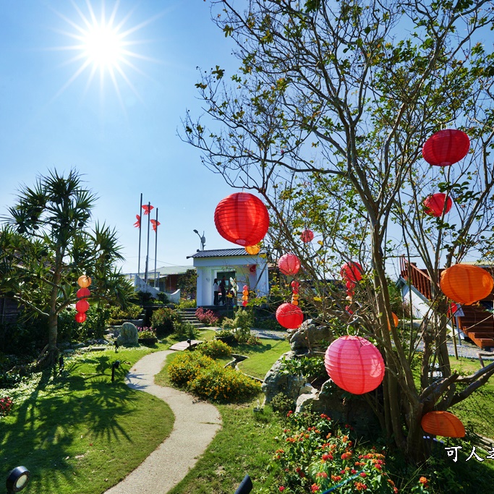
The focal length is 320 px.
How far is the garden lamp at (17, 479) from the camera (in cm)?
243.0
